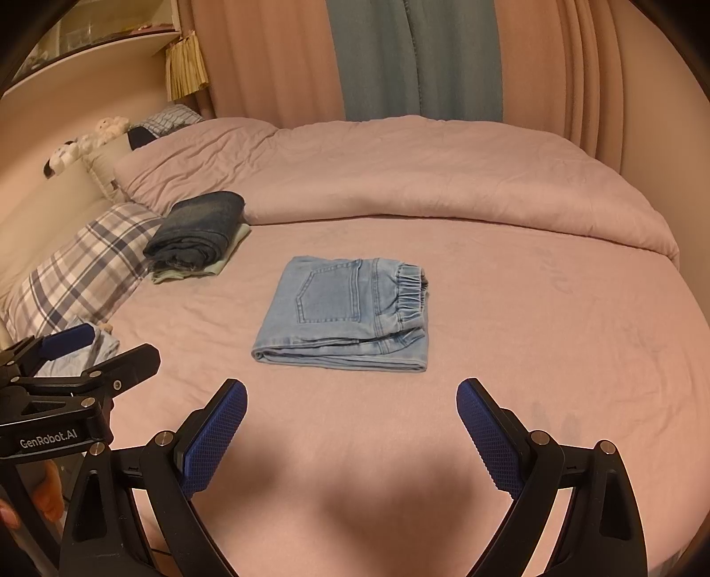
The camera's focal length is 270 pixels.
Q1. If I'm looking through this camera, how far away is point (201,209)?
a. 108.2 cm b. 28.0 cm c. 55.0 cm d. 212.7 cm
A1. c. 55.0 cm

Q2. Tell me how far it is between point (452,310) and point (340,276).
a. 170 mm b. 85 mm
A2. a. 170 mm

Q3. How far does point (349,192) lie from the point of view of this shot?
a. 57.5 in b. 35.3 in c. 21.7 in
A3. c. 21.7 in

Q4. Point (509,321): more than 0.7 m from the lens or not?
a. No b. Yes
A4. a. No

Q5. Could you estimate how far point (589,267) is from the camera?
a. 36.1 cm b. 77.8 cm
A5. a. 36.1 cm

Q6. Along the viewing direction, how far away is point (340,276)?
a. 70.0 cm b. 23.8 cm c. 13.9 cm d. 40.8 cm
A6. d. 40.8 cm

